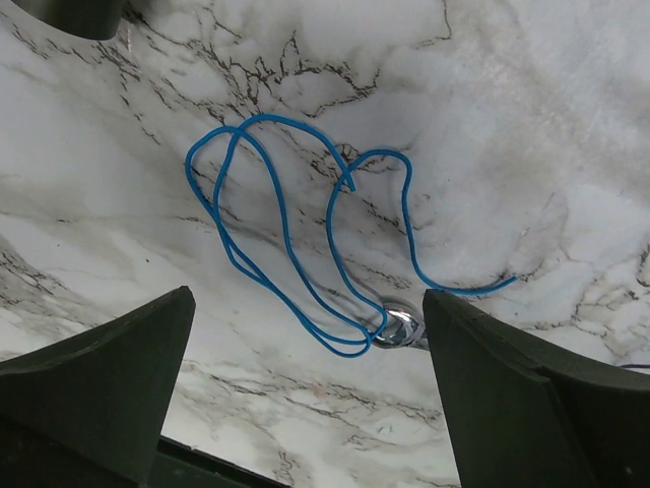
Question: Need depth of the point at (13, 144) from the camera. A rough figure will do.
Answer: 14 cm, roughly.

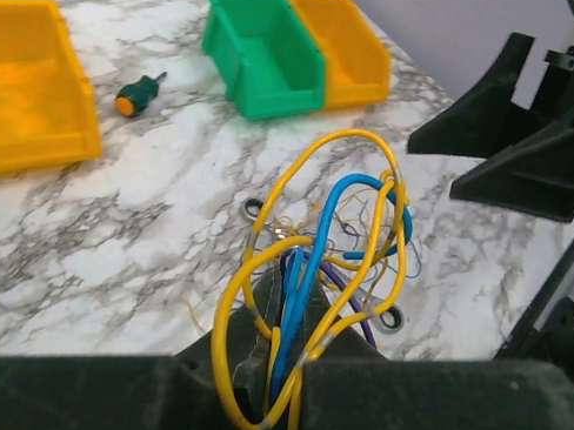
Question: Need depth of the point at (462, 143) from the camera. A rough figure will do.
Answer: 36 cm, roughly.

